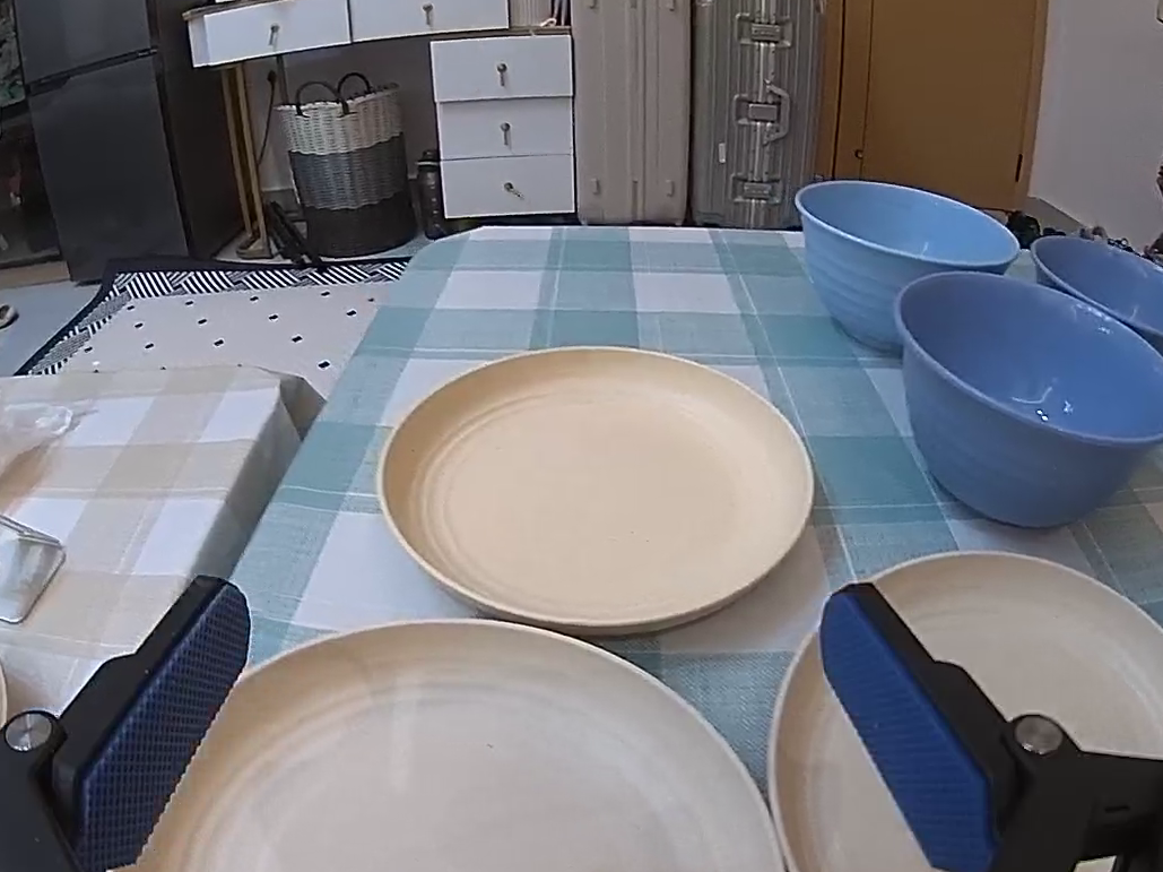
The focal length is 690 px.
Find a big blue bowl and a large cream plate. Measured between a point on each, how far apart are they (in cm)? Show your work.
Big blue bowl: pixel (1038, 400), depth ≈ 39.5 cm
Large cream plate: pixel (573, 486), depth ≈ 42.6 cm
Offset across the image ≈ 33.8 cm
Depth offset = 42.6 − 39.5 = 3.1 cm
Total distance = √(offset across the image² + depth offset²) = √(33.8² + 3.1²) = 33.9 cm
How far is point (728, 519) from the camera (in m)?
0.389
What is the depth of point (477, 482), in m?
0.434
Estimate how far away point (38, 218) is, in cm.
251.2
